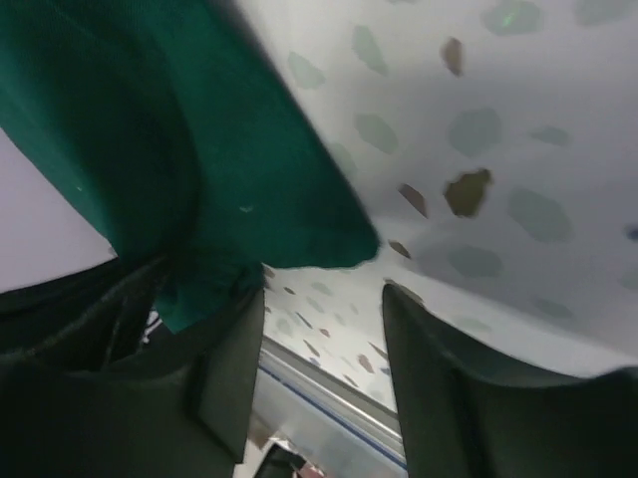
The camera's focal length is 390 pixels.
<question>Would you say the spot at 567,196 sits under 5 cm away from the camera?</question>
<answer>No.</answer>
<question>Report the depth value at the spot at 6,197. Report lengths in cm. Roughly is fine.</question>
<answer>62 cm.</answer>
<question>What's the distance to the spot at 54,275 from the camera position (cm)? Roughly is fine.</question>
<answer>69 cm.</answer>
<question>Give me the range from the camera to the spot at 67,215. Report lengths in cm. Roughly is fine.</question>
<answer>68 cm.</answer>
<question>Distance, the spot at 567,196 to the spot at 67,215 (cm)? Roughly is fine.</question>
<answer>78 cm.</answer>
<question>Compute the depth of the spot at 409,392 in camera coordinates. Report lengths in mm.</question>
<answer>101 mm.</answer>
